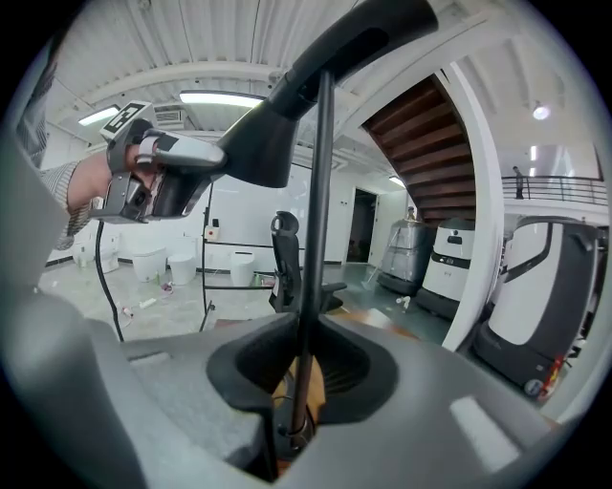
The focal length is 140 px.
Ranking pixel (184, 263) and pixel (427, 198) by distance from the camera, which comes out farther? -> pixel (427, 198)
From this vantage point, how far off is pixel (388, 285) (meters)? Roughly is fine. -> 1.9 meters
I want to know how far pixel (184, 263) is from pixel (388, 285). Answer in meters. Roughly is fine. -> 3.1 meters
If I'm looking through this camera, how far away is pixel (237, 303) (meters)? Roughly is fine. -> 1.7 meters
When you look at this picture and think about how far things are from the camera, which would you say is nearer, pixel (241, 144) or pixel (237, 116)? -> pixel (241, 144)
